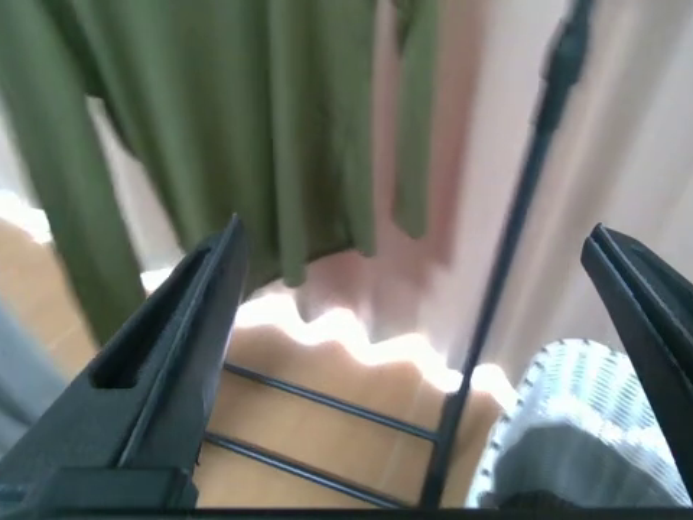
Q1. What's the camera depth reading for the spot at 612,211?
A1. Approx. 0.663 metres

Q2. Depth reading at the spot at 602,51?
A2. Approx. 0.533 metres

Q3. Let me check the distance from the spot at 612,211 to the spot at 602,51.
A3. Approx. 0.238 metres

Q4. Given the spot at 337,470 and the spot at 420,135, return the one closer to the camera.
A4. The spot at 420,135

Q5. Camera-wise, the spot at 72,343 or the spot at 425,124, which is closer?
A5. The spot at 425,124

